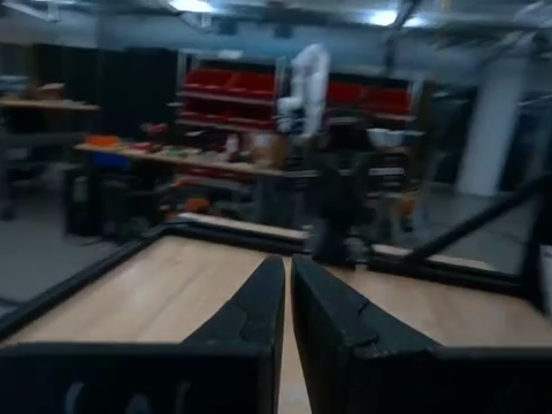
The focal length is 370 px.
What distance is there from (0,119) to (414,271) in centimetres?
358.5

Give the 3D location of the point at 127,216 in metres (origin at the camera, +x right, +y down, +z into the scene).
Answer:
(-1.111, 0.074, 2.720)

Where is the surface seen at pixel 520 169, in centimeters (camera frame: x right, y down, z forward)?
(334.0, -51.0, 522.2)

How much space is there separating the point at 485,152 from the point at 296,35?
3006 millimetres

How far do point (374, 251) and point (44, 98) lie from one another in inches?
155.23

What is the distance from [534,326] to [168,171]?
2.90m

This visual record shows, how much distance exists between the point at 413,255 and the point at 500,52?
208.20 inches

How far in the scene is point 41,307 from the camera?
0.46m

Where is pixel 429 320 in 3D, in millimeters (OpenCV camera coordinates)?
(239, 177, 588)

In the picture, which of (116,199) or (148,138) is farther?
(148,138)

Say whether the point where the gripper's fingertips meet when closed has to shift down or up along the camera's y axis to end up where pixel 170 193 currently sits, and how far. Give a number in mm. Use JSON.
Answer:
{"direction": "up", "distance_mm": 113}

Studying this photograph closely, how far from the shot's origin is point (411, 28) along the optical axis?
4848mm

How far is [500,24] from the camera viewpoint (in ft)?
15.72

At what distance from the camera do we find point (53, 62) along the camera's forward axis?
404.3 cm

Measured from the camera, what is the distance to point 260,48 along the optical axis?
484.6 centimetres

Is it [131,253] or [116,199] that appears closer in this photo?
[131,253]

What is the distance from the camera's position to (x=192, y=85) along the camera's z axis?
4.55m

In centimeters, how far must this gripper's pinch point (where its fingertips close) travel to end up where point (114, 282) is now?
53.9

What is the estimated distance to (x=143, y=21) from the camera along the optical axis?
14.916 ft

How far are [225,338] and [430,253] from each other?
0.76 m

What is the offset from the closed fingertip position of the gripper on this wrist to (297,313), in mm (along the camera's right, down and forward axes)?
(0, 7, -14)

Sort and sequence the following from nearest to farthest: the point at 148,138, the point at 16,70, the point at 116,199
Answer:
the point at 116,199, the point at 148,138, the point at 16,70

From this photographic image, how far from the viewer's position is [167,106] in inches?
173.45

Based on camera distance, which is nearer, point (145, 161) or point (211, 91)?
point (145, 161)

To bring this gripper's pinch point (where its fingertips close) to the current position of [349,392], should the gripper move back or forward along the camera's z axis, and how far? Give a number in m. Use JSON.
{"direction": "back", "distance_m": 0.046}

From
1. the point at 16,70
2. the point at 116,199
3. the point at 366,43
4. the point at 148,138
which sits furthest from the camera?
the point at 366,43

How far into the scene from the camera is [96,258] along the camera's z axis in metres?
2.67
